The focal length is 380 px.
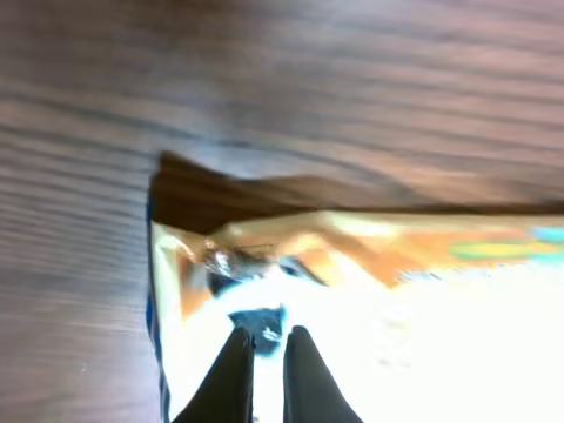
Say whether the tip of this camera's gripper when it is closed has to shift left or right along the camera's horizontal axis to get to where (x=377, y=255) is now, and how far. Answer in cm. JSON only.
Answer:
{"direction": "right", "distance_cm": 3.7}

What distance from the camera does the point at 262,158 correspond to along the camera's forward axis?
0.11 m

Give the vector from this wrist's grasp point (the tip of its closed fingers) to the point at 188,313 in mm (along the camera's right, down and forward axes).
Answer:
(-24, -2, 25)

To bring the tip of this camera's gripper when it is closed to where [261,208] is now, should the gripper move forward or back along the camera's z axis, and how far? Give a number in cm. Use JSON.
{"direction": "forward", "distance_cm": 2.9}

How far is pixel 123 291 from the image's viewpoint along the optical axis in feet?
0.47

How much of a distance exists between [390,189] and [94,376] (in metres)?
0.16

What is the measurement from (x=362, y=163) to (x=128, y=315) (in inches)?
4.31

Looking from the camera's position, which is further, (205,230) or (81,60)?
(205,230)

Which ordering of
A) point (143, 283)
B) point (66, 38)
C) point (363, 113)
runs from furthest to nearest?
point (143, 283) > point (363, 113) > point (66, 38)

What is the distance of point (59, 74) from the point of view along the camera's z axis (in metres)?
0.09

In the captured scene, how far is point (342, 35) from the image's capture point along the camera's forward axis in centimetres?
9.3

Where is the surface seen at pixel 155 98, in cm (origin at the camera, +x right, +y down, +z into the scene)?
(-3.3, -2.9, 9.7)

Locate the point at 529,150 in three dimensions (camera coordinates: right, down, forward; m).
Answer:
(0.077, -0.019, 0.121)

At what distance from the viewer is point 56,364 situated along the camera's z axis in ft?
0.56

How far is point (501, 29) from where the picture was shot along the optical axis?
97mm

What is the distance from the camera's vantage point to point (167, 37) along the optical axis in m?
0.09

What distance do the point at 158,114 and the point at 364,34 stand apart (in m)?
0.06

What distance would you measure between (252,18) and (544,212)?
121 millimetres

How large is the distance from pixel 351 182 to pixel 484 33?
0.05 m

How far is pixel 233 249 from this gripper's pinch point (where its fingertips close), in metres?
0.03

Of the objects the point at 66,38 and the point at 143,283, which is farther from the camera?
the point at 143,283

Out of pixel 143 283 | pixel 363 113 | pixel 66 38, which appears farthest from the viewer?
pixel 143 283

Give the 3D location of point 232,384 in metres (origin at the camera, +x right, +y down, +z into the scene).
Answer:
(-0.009, 0.031, 0.067)

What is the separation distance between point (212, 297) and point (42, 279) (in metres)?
0.07

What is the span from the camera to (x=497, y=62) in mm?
102

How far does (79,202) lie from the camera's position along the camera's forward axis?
115 millimetres
